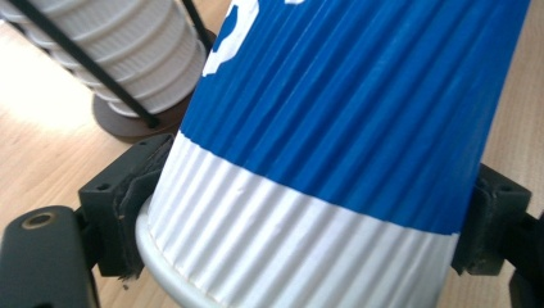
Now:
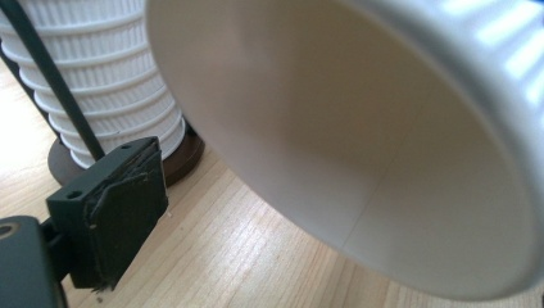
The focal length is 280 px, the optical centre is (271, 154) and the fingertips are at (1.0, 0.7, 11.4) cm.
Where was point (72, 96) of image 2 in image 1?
[78, 46]
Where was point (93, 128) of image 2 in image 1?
[112, 75]
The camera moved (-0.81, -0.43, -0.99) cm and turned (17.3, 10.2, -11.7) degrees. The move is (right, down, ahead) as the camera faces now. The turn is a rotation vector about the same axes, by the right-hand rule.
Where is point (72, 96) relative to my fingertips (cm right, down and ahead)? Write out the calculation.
In image 1: (78, 46)
Lens distortion: small
Without the rotation = (78, 46) rotated by (-17.3, -10.2, 11.7) degrees = (38, 84)
Disparity in x = 38 - 72 = -34 px
Pixels from centre = 38 - 271 = -233 px
Depth = (focal length * move right - pixels from centre * move ahead) / disparity = (280 * (-0.81) - (-233) * (-0.99)) / (-34) = (-226.8 - 230.67) / (-34) = -457.47 / (-34) = 13.5 cm
Right of the camera = (x - centre x) * depth / focal length = (72 - 271) * 13.5 / 280 = -9.6 cm
Down from the camera = (y - centre y) * depth / focal length = (96 - 154) * 13.5 / 280 = -2.8 cm
Offset = (right, down, depth) - fingertips = (-9.6, -2.8, 13.5) - (1.0, 0.7, 11.4) = (-10.6, -3.5, 2.1) cm
Between the fingers? no
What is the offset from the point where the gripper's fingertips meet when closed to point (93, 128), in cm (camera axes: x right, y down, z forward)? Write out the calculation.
In image 1: (112, 75)
Lens distortion: small
Without the rotation = (112, 75) rotated by (-17.3, -10.2, 11.7) degrees = (63, 120)
Disparity in x = 63 - 93 = -30 px
Pixels from centre = 63 - 271 = -208 px
Depth = (focal length * move right - pixels from centre * move ahead) / disparity = (280 * (-0.81) - (-208) * (-0.99)) / (-30) = (-226.8 - 205.92) / (-30) = -432.72 / (-30) = 14.4 cm
Right of the camera: about -9.3 cm
Down from the camera: about -1.3 cm
Offset = (right, down, depth) - fingertips = (-9.3, -1.3, 14.4) - (1.0, 0.7, 11.4) = (-10.3, -2.0, 3.0) cm
Between the fingers? no
